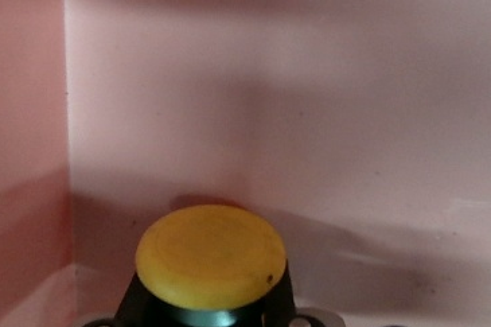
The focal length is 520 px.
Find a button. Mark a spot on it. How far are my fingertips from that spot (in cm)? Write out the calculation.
Where the fingertips would meet: pixel (213, 288), depth ~ 16.4 cm
Button: pixel (211, 259), depth ~ 13.2 cm
Ahead = object depth - fingertip depth = 13.2 - 16.4 = -3.2 cm
Right of the fingertips ~ 0.2 cm
Down from the fingertips ~ -1.9 cm
Straight-line distance = sqrt(ahead**2 + right**2 + down**2) = sqrt((-3.2)**2 + 0.2**2 + (-1.9)**2) = 3.7 cm
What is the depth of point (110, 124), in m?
0.156
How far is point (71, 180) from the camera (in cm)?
17.0
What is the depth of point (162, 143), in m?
0.153
